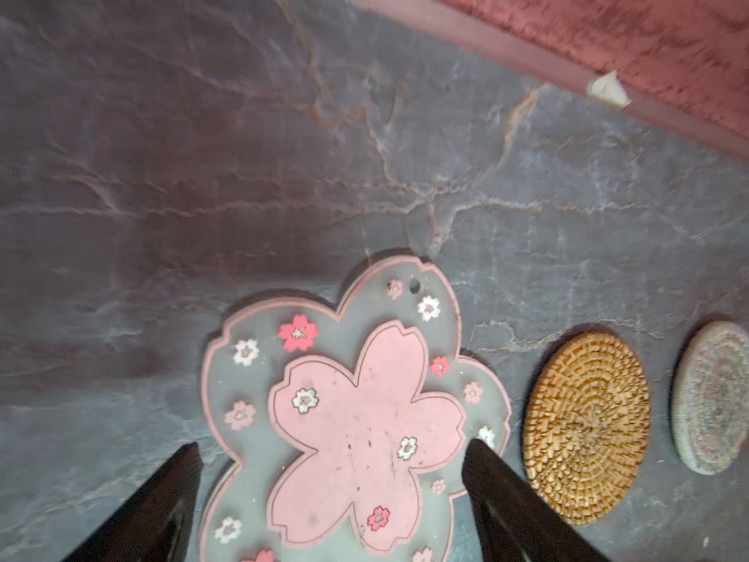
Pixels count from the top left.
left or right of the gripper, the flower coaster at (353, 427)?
right

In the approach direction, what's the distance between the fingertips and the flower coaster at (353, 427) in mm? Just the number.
37

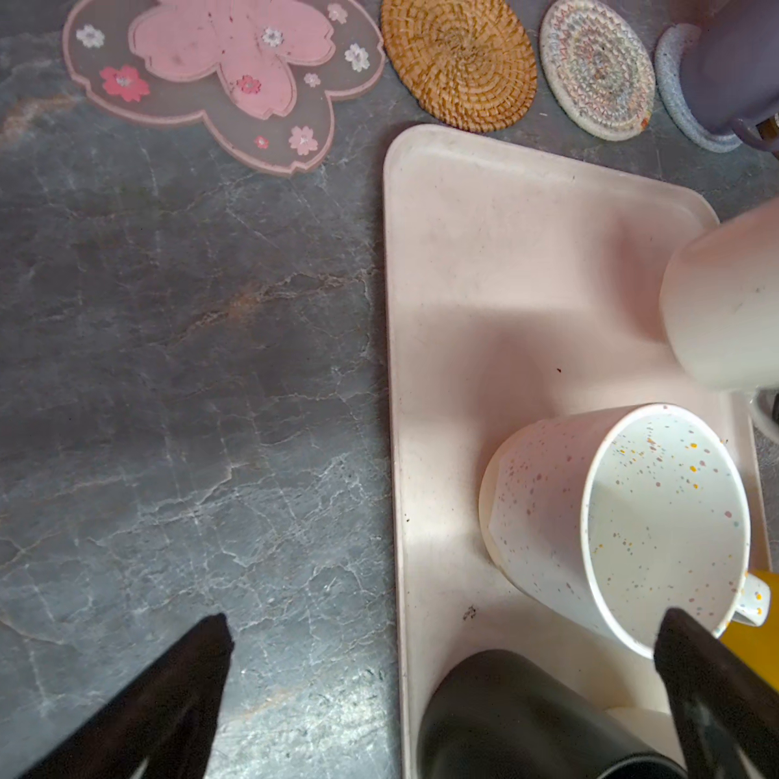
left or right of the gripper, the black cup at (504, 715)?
right

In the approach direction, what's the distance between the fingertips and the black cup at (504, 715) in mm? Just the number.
46

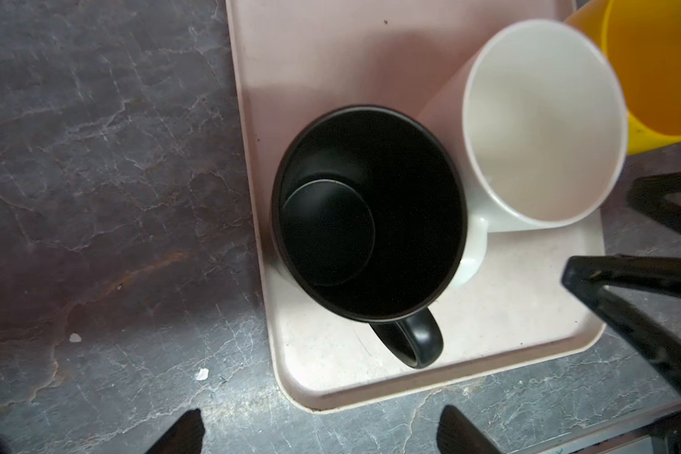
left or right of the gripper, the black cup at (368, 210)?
right

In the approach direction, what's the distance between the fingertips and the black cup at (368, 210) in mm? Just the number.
129

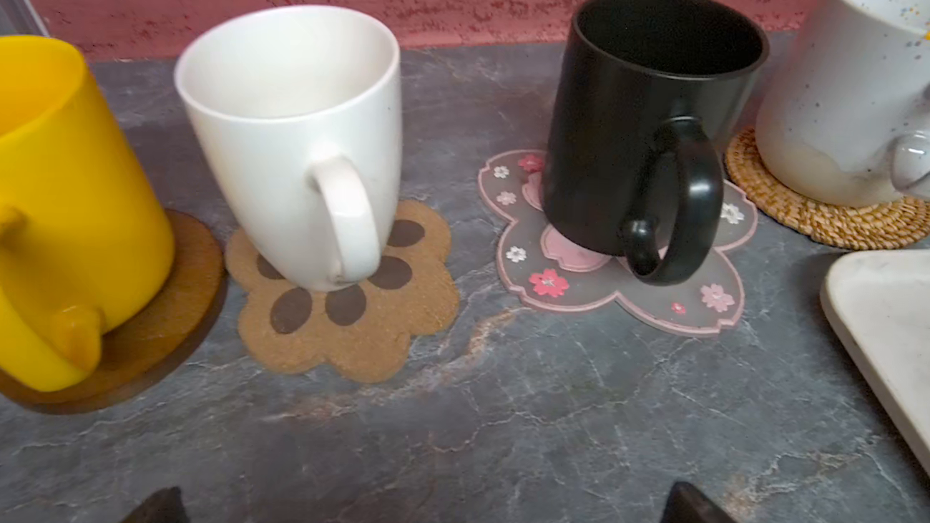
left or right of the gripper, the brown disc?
left

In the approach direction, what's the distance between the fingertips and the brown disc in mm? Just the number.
118

